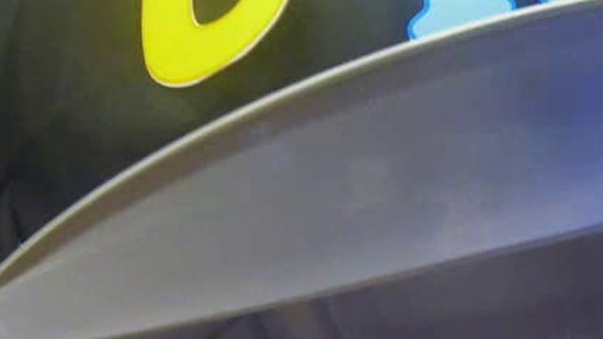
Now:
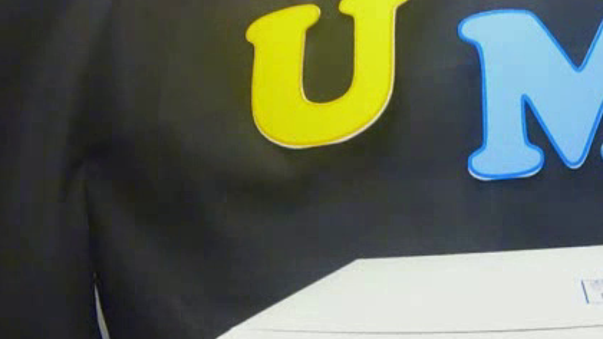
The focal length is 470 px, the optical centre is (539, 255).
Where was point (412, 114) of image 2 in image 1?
[327, 1]
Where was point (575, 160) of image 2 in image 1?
[560, 0]
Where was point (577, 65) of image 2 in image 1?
out of view
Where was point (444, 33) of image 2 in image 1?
out of view
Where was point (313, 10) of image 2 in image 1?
out of view
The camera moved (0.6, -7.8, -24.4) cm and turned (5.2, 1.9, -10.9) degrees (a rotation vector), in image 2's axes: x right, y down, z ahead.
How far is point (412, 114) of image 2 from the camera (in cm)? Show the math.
Same point in image 1: (327, 1)
Lens distortion: too large to triangulate
Estimated depth ≈ 67.1 cm
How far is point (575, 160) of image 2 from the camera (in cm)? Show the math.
Same point in image 1: (560, 0)
Lens distortion: too large to triangulate
Estimated depth ≈ 67.6 cm
